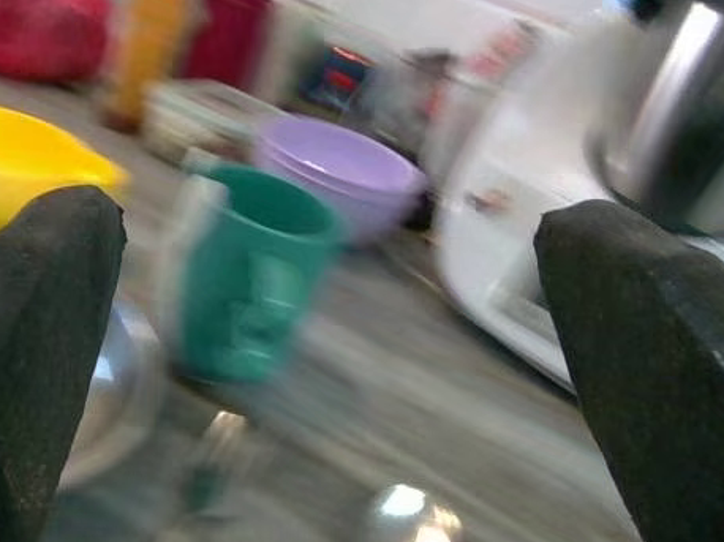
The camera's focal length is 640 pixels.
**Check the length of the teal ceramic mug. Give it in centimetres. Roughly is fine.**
11 centimetres

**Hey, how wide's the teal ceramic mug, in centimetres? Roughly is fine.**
7 centimetres

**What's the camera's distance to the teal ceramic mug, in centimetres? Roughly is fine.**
27 centimetres

